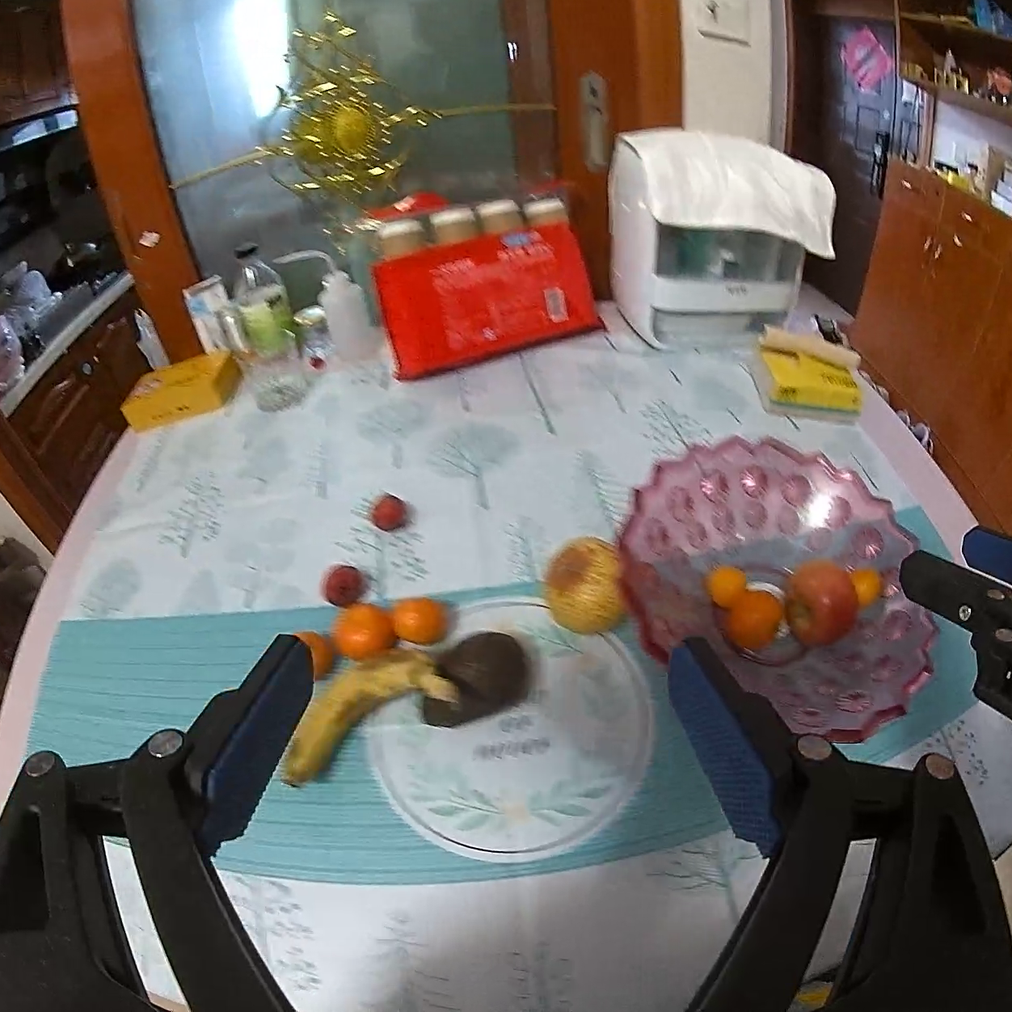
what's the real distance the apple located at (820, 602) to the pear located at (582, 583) 18.2cm
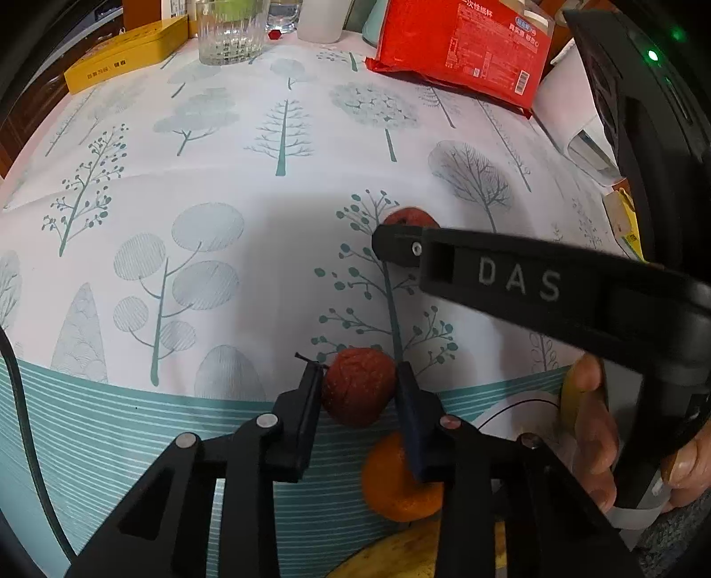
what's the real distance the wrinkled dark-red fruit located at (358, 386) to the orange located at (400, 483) 4.5cm
